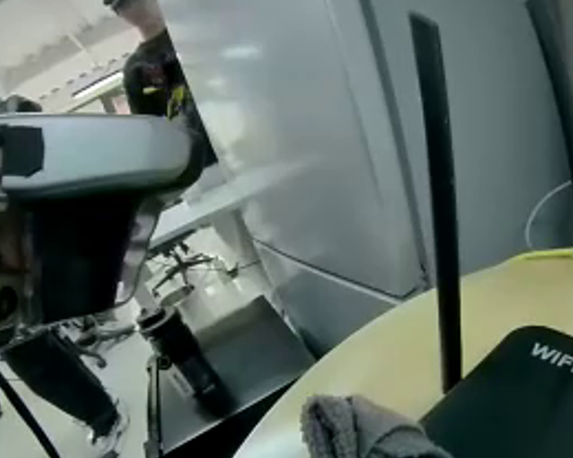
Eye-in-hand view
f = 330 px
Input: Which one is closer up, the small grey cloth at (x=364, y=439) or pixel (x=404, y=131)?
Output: the small grey cloth at (x=364, y=439)
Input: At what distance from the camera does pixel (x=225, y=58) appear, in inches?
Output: approx. 19.6 inches
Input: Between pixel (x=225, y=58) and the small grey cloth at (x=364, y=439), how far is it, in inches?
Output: approx. 21.0 inches
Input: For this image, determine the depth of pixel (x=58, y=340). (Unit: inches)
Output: approx. 48.8 inches
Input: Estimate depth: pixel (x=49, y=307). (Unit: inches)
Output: approx. 6.0 inches
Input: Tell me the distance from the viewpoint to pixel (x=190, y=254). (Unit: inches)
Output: approx. 113.6 inches
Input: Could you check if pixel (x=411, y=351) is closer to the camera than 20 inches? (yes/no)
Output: yes
